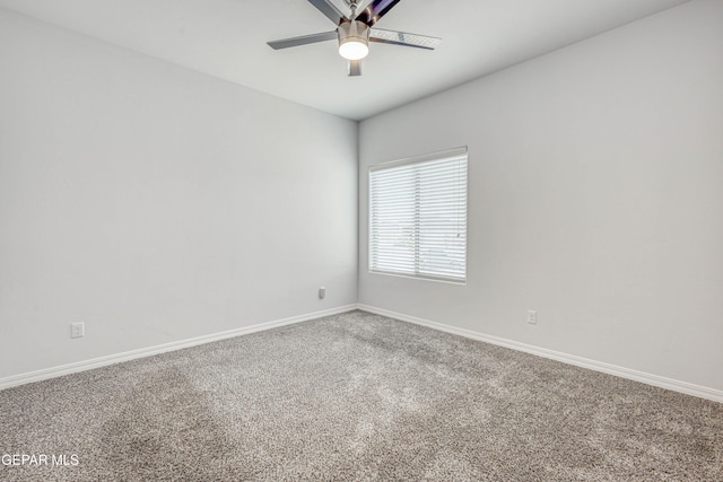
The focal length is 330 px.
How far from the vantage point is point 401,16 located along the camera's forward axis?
94.4 inches

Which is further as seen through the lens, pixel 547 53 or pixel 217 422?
pixel 547 53

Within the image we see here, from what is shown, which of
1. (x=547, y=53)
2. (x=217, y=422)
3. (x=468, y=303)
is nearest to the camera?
(x=217, y=422)

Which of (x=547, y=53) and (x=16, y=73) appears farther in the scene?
(x=547, y=53)

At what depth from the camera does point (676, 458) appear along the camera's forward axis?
1637 mm

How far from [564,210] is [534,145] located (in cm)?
65

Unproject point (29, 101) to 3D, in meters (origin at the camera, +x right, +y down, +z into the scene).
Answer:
(-2.43, -1.03, 2.44)

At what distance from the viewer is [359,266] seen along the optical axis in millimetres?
4770

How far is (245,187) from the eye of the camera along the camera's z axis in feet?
11.9

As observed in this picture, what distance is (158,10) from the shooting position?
2.34m

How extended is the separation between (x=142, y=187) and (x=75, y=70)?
3.22 feet

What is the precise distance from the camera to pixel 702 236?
7.36 feet

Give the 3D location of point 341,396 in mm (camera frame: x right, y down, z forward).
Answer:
(-134, 1056, 2256)

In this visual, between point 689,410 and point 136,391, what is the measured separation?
363 cm

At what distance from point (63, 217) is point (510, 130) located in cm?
386

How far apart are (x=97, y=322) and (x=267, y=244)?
5.43 feet

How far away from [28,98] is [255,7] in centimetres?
181

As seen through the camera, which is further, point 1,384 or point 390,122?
point 390,122

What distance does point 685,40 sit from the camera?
89.7 inches

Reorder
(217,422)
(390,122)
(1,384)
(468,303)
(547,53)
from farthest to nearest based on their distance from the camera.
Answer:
1. (390,122)
2. (468,303)
3. (547,53)
4. (1,384)
5. (217,422)

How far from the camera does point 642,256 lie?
247 centimetres

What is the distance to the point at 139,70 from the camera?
2.91 meters

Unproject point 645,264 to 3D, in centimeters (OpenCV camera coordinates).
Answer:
(210, 18, 246)
